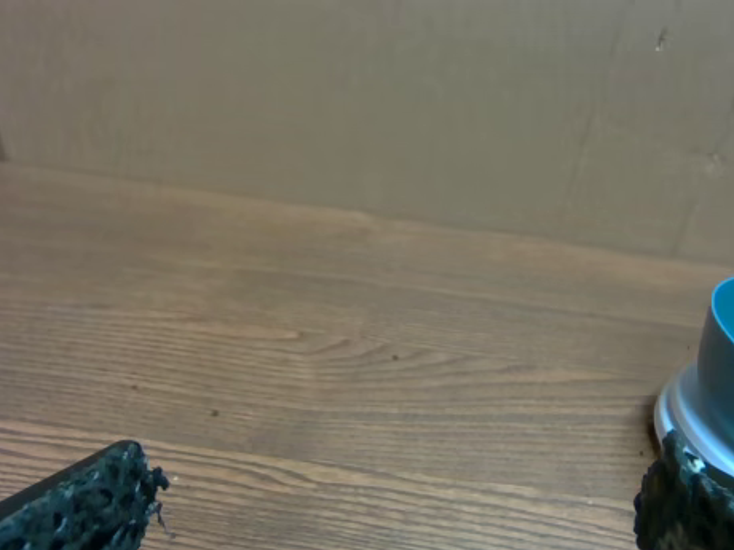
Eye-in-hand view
- the scale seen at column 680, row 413 lateral side vs the fingertips: right
- forward fingertip travel left to the scale: 18.1 cm
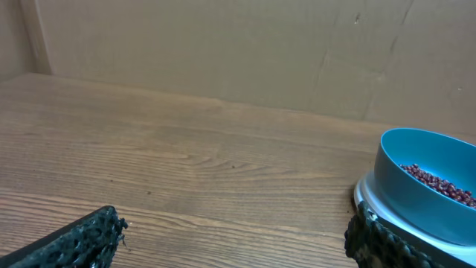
- the scale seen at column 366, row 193 lateral side vs the fingertips: right
- forward fingertip travel left to the scale: 18.3 cm
